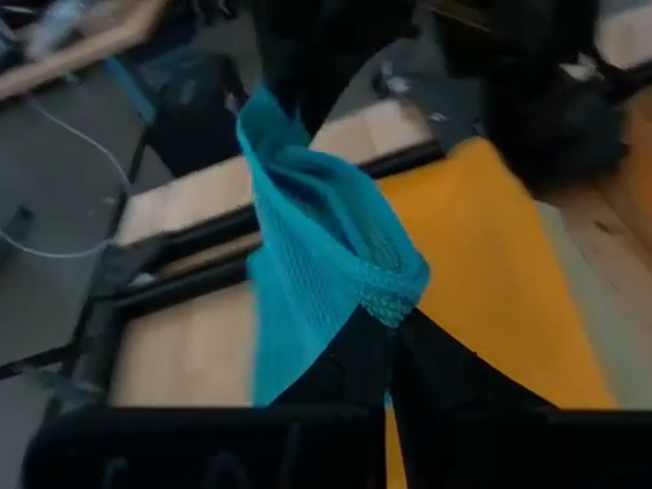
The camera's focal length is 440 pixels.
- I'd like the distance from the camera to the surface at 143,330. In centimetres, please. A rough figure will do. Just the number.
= 38
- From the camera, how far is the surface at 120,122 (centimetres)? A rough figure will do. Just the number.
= 285
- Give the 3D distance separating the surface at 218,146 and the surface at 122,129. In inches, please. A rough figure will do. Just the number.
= 49
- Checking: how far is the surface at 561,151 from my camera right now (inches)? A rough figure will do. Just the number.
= 12
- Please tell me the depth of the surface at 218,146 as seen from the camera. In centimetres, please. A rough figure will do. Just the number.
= 184
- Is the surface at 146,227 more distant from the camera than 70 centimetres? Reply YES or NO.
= NO
